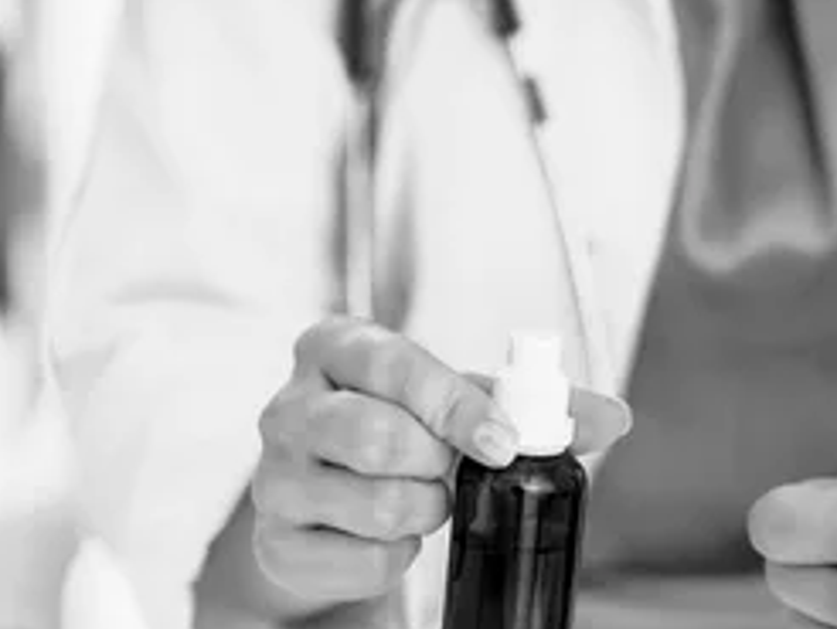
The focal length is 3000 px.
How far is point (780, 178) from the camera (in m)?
1.001
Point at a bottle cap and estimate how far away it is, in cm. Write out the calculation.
Position in the image: (535, 392)
Opposite edges: (529, 331), (546, 453)
Apparent size = sqrt((546 - 529)**2 + (453 - 331)**2) = 123 px
Actual size ~ 3.2 cm
Depth = focal length * actual size / apparent size = 3000 * 3.2 / 123 = 78.0 cm
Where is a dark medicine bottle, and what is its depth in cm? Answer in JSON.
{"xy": [515, 549], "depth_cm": 79.6}
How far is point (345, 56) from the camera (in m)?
1.024
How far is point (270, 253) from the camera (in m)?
1.016
